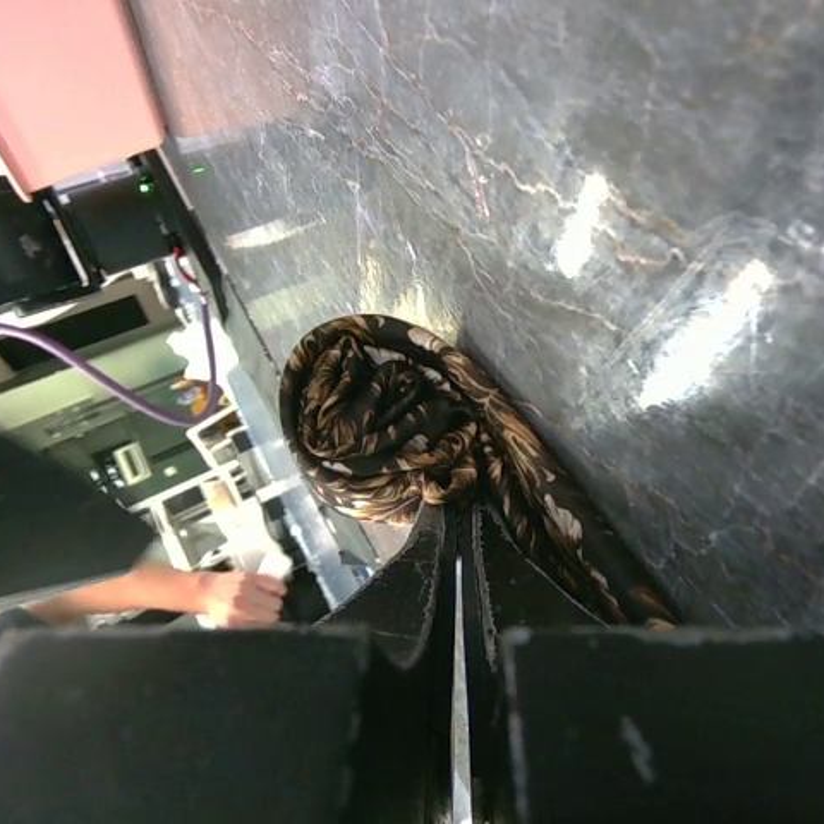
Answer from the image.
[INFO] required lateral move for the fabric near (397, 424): left
